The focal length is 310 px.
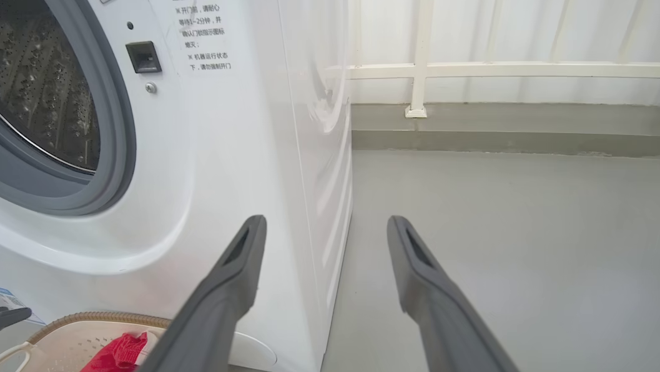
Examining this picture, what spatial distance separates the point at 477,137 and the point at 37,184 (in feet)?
3.63

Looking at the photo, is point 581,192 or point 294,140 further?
point 581,192

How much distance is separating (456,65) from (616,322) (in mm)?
846

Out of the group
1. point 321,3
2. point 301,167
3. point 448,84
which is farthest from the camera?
point 448,84

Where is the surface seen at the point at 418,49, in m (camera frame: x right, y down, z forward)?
(0.292, -0.454, 1.053)

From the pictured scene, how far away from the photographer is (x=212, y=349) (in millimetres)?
62

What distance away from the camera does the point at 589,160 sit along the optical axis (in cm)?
97.5

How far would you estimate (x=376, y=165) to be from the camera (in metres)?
1.03

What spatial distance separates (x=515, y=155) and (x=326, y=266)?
2.851ft

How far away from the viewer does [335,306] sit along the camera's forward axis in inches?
23.12

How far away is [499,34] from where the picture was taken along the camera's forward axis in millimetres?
1095

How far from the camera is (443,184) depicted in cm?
92.1

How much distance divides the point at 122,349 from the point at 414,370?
1.435ft

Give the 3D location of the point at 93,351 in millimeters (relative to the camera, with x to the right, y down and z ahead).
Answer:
(-375, 261, 445)

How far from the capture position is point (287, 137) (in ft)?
0.86

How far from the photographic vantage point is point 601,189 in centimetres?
85.0

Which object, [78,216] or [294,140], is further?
[78,216]
